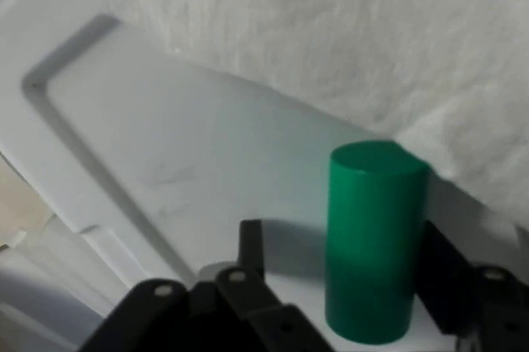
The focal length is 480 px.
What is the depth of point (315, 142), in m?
0.148
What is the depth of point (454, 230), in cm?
16.4
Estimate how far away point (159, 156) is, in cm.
15.4
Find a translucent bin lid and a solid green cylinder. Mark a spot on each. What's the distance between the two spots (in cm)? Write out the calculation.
Translucent bin lid: pixel (143, 150), depth ≈ 15.4 cm
Solid green cylinder: pixel (378, 241), depth ≈ 13.7 cm
Offset in the image plane ≈ 7.6 cm
Depth offset = 15.4 - 13.7 = 1.7 cm
Total distance = √(offset in the image plane² + depth offset²) = √(7.6² + 1.7²) = 7.8 cm
